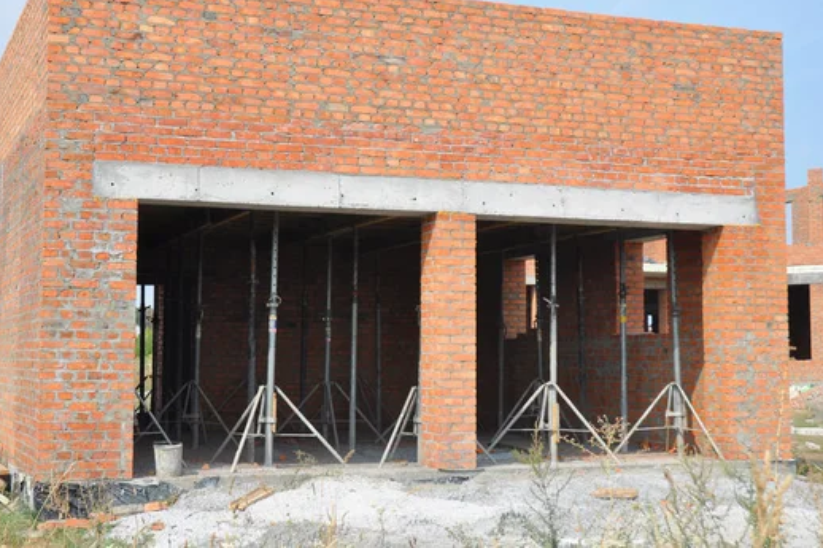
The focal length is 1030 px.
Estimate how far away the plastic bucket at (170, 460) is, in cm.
1021.1
